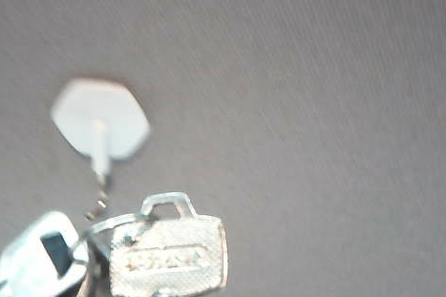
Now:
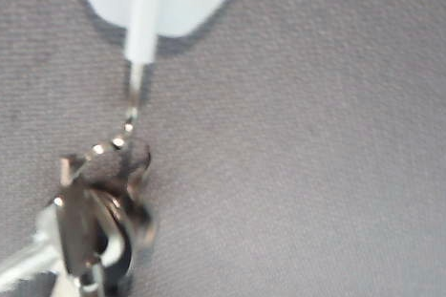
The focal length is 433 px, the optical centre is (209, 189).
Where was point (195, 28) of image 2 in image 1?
[129, 151]
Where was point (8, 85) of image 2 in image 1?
[34, 182]
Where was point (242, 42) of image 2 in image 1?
[159, 155]
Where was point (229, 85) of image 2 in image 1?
[157, 176]
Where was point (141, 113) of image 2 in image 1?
[110, 193]
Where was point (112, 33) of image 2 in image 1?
[86, 155]
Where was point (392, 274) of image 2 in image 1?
[301, 283]
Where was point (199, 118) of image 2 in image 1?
[144, 194]
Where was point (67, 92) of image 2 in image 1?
[66, 184]
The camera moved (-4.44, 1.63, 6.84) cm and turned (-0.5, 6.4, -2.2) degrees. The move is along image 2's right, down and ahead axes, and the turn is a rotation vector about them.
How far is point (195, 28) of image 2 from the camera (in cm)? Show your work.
Same point in image 1: (129, 151)
Lens distortion: small
With the camera's turn undone = (129, 151) rotated by (0.5, -6.4, 2.2) degrees = (79, 142)
Shift in x = 79 - 195 = -116 px
Pixels from centre = 79 - 209 = -130 px
Depth = (focal length * move right - pixels from centre * move ahead) / shift = (433 * (-4.44) - (-130) * 6.84) / (-116) = (-1922.52 - (-889.2)) / (-116) = -1033.32 / (-116) = 8.9 cm
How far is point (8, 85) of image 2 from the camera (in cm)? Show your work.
Same point in image 1: (34, 182)
Lens distortion: small
With the camera's turn undone = (34, 182) rotated by (0.5, -6.4, 2.2) degrees = (-25, 170)
Shift in y = 170 - 85 = 85 px
Pixels from centre = 170 - 189 = -19 px
Depth = (focal length * move down - pixels from centre * move ahead) / shift = (433 * 1.63 - (-19) * 6.84) / 85 = (705.79 - (-129.96)) / 85 = 835.75 / 85 = 9.8 cm
